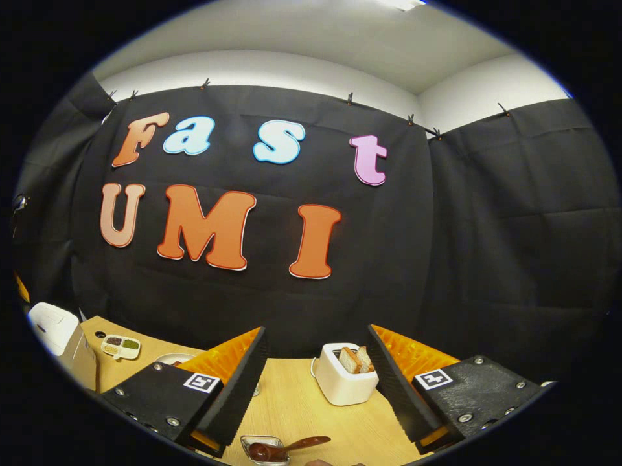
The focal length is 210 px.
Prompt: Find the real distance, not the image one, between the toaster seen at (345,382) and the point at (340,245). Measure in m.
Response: Roughly 0.551 metres

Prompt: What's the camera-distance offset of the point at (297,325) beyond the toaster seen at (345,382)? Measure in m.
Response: Roughly 0.379 metres

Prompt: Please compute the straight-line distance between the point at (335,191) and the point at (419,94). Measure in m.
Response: Roughly 2.423 metres

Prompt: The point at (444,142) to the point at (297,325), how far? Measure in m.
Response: Roughly 1.376 metres

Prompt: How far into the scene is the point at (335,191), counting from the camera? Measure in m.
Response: Roughly 0.804 metres

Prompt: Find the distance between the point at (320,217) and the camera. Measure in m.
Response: Roughly 0.777 metres

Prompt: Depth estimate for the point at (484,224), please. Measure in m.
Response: Roughly 0.656 metres

